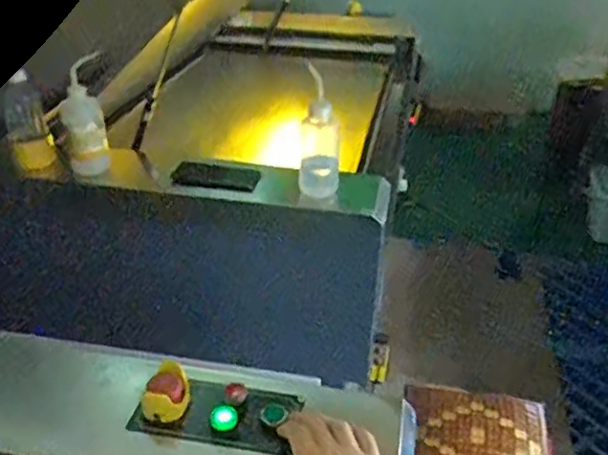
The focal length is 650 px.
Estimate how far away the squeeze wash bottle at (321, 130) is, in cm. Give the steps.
Endpoints: (311, 63), (311, 198)
Actual span ≈ 23.3 cm
Span in pixels = 198 - 63 = 135 px
Distance = focal length · actual span / span in pixels = 650 · 23.3 / 135 = 112.2 cm
